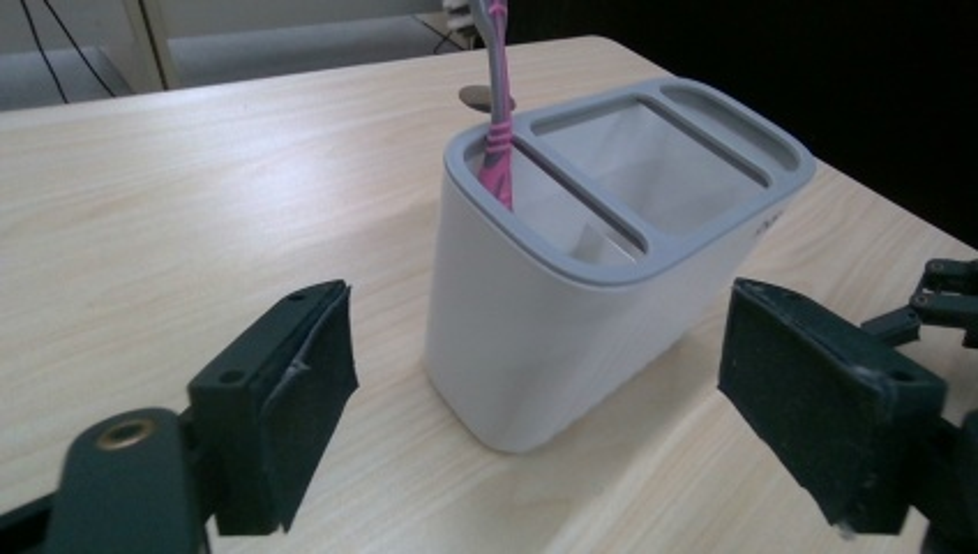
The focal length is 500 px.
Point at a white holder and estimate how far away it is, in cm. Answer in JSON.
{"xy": [600, 287], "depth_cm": 12.7}
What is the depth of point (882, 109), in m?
0.922
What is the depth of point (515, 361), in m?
0.162
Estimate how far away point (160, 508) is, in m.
0.051
